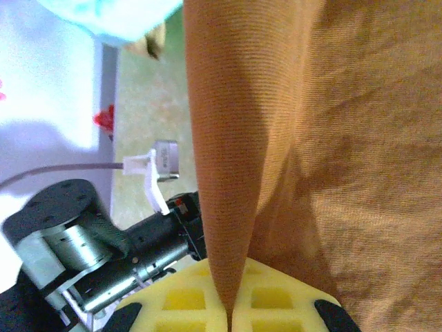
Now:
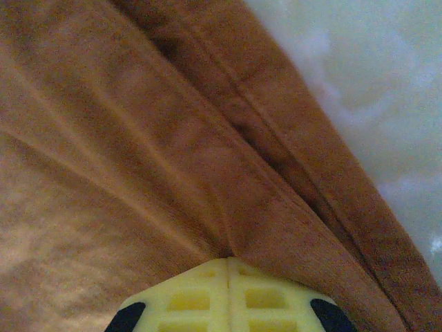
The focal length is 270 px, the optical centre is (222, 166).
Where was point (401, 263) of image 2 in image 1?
out of view
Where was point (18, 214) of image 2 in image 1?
out of view
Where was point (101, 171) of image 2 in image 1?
out of view
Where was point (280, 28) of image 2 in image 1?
out of view
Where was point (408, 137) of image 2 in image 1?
out of view
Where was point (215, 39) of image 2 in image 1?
out of view
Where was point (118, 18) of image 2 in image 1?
out of view
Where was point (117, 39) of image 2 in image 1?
out of view
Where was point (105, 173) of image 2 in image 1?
out of view
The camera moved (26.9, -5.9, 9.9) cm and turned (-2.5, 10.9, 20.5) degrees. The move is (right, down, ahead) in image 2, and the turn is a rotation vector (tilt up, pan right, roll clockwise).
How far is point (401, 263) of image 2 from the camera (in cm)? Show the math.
Match in image 1: out of view, so can't triangulate
Depth by eye ≈ 7.4 cm
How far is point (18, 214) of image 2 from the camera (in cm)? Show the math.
Match in image 1: out of view, so can't triangulate
Depth by eye ≈ 11.5 cm
